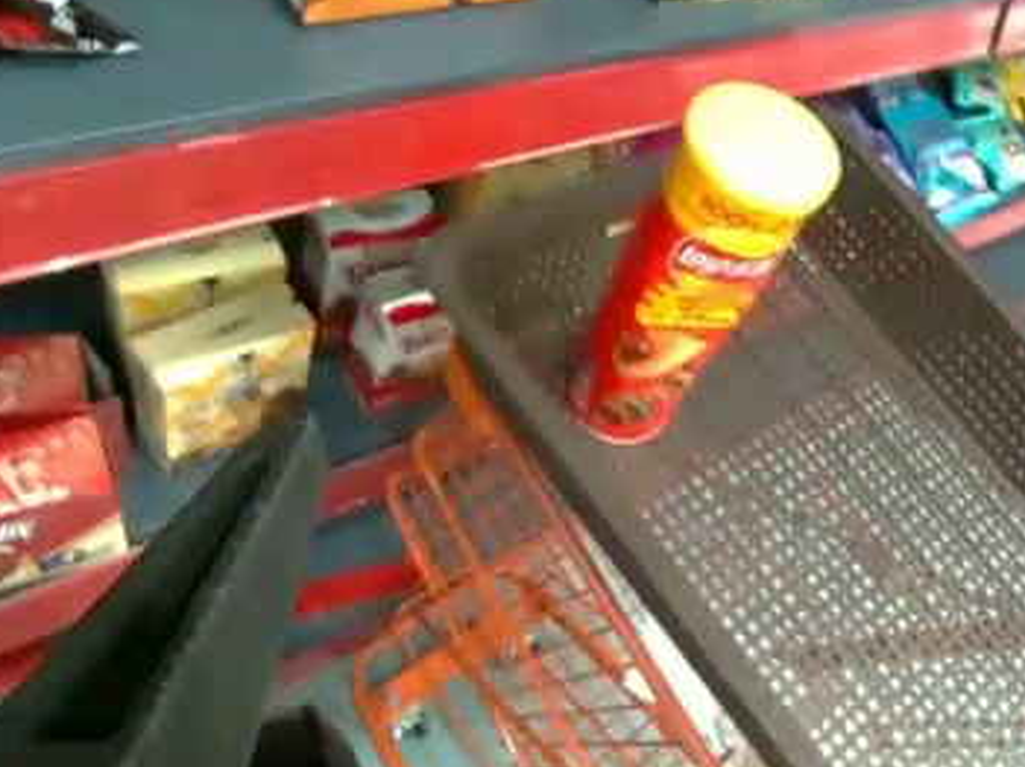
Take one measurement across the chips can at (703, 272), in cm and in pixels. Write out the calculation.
Real span ≈ 6.6 cm
Opposite edges: (634, 226), (748, 302)
Span in pixels = √((748 − 634)² + (302 − 226)²) = 137 px
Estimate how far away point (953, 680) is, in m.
0.584
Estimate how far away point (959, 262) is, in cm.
65.0
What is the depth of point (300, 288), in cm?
79.1
